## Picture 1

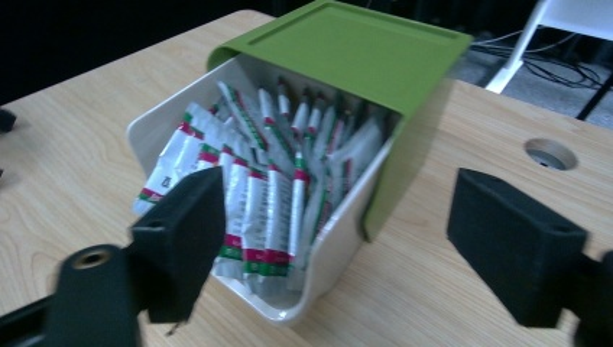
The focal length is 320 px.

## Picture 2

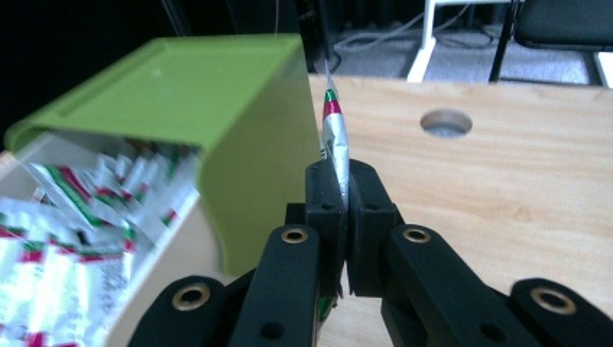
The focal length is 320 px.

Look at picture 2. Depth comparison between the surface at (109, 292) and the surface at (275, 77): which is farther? the surface at (275, 77)
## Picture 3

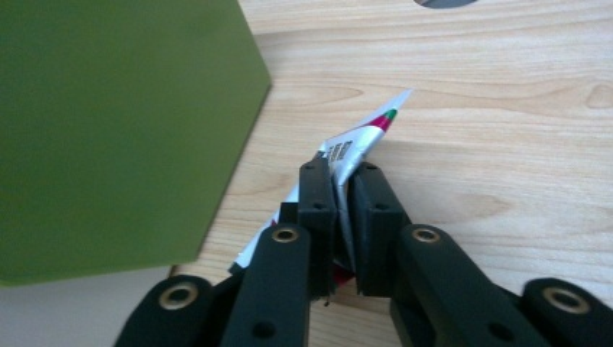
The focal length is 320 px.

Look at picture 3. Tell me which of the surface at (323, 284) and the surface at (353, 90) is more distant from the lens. the surface at (353, 90)
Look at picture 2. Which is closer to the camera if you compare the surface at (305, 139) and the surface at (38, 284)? the surface at (38, 284)
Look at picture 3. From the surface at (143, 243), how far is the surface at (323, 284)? 7.1 cm
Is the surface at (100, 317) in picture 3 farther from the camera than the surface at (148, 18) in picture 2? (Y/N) N
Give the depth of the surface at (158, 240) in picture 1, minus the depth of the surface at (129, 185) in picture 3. -4.1 cm
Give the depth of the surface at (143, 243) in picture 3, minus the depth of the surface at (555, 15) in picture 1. -124.4 cm
